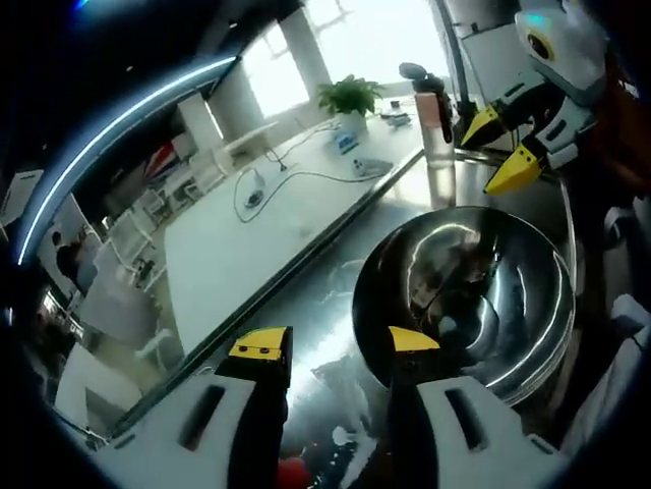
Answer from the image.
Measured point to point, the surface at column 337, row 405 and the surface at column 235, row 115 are 20.3ft apart.
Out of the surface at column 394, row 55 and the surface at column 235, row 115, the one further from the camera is the surface at column 235, row 115.
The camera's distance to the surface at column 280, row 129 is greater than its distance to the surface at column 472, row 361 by 12.1ft.
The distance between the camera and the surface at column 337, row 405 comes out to 0.6ft.
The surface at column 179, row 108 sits 11.8ft from the camera.
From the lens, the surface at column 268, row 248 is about 1.7ft away.
